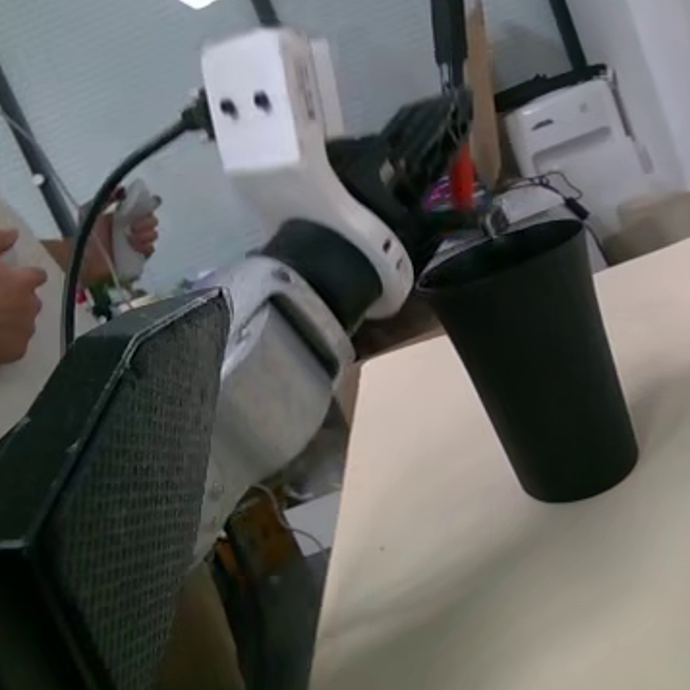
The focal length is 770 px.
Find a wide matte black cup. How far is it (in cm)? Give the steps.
Position in the image: (534, 366)
Edge pixels: (470, 378), (609, 344)
Apparent size = √((609 - 470)² + (378 - 344)²) = 143 px
True size ≈ 6.3 cm
Depth = focal length × true size / apparent size = 770 × 6.3 / 143 = 33.9 cm
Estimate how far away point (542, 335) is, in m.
0.320
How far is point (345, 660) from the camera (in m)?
0.300
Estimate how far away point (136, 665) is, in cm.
6.9
